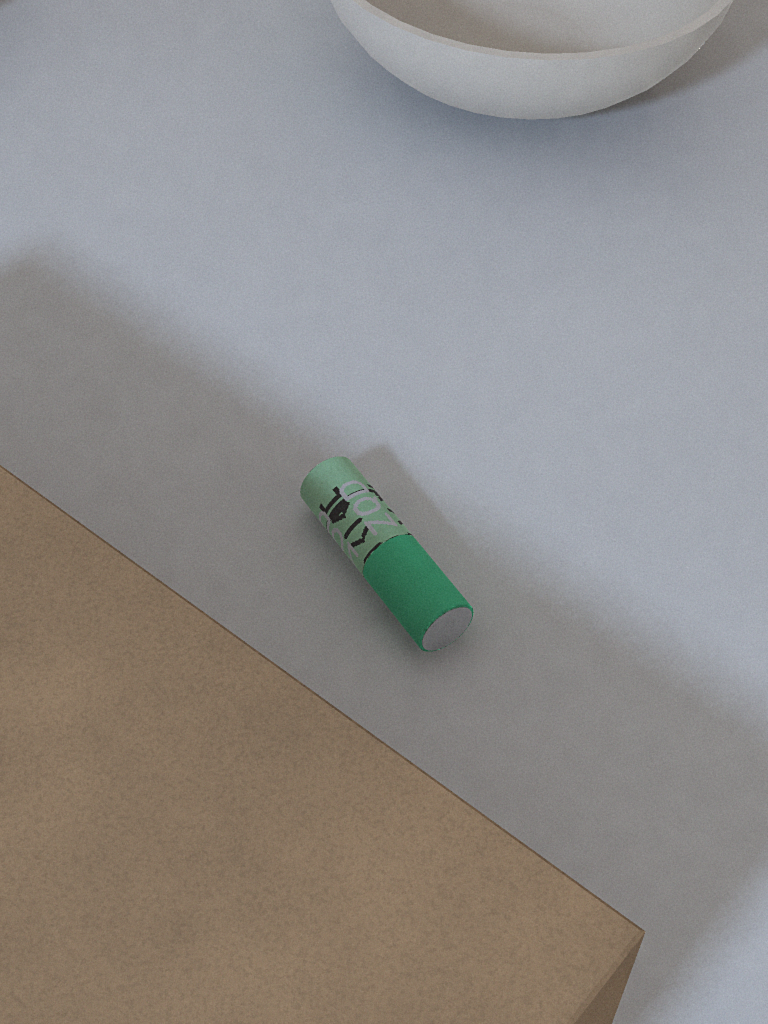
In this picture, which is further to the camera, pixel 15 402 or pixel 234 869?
pixel 15 402

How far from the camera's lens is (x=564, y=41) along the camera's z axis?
0.497m

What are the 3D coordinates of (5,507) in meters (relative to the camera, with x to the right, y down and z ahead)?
(-0.069, -0.001, 0.293)

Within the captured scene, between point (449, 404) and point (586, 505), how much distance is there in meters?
0.045

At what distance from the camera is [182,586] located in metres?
0.360

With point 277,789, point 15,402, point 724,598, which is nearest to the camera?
point 277,789

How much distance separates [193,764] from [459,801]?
0.043m

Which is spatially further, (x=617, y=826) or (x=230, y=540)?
(x=230, y=540)

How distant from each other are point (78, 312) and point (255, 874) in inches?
8.19

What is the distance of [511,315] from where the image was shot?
422 millimetres

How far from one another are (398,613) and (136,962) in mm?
125

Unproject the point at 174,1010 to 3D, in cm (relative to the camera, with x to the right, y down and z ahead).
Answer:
(-3.0, 7.2, 23.3)

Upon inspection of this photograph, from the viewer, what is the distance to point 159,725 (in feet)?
0.866

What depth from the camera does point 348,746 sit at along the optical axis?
10.35 inches

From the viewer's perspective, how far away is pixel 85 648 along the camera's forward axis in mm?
273

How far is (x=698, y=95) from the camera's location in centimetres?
48.8

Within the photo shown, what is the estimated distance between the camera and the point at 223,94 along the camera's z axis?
1.572 ft
